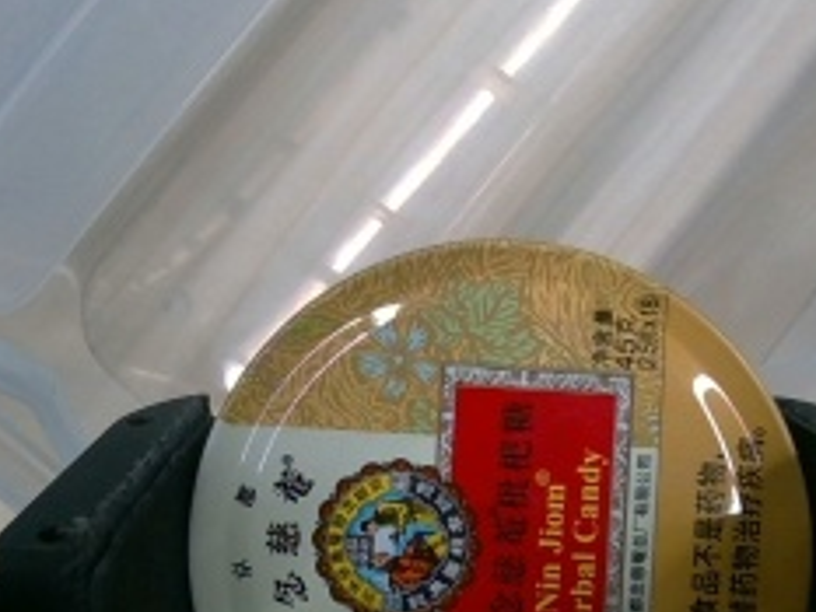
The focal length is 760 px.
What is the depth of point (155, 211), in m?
0.230
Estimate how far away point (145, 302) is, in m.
0.228
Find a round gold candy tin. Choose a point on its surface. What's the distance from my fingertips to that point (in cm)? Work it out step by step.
Where the fingertips would meet: pixel (485, 446), depth ≈ 11.4 cm
Round gold candy tin: pixel (506, 536), depth ≈ 8.0 cm
Ahead = object depth − fingertip depth = 8.0 − 11.4 = -3.4 cm
Right of the fingertips ≈ -0.1 cm
Down from the fingertips ≈ 0.7 cm
Distance = √(ahead² + right² + down²) = √((-3.4)² + (-0.1)² + 0.7²) = 3.5 cm
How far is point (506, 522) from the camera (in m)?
0.080
